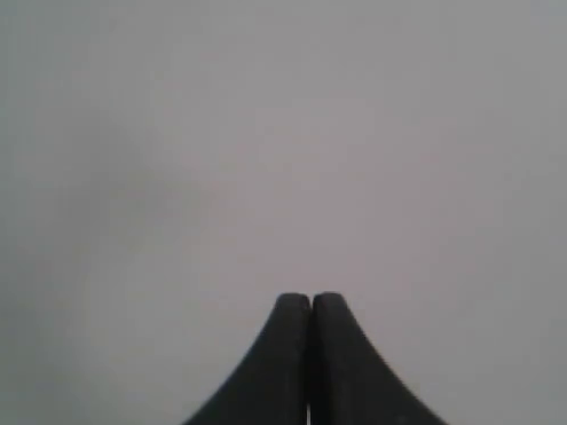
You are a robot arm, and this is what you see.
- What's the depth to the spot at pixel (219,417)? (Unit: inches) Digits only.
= 2.9
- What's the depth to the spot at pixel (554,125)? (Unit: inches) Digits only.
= 20.6
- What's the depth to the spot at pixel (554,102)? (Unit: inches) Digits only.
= 20.2
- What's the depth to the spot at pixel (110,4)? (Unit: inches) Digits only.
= 17.3
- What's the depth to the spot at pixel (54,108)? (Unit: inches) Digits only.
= 17.9
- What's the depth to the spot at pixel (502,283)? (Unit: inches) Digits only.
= 22.1
